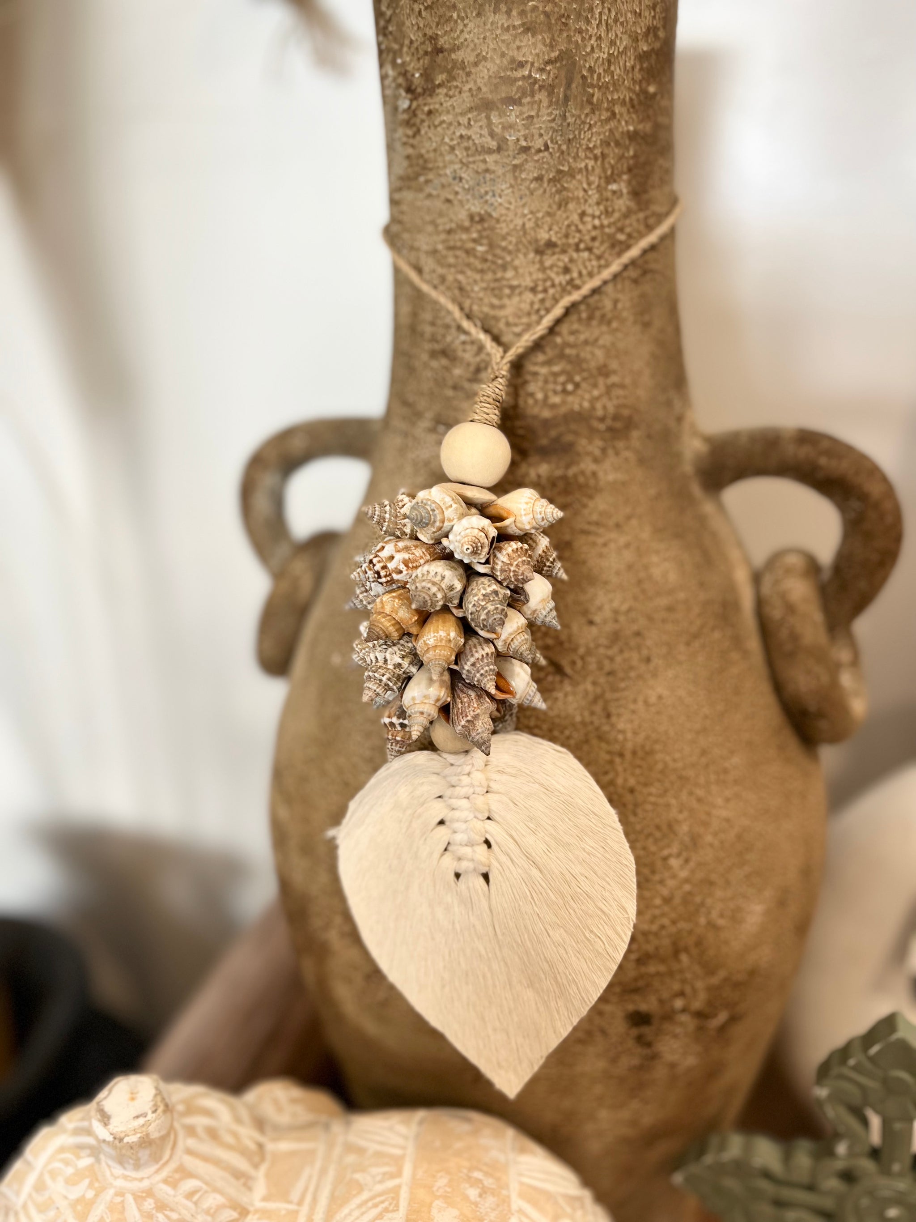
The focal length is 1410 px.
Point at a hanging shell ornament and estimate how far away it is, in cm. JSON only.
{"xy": [473, 786], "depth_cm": 47.0}
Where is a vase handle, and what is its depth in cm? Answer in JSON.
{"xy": [803, 583], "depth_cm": 56.4}
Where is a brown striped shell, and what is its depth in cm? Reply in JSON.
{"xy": [393, 564], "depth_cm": 45.3}
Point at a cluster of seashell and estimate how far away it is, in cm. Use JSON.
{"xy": [455, 614], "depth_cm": 45.6}
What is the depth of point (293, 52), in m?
0.74
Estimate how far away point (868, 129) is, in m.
0.69
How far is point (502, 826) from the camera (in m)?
0.47
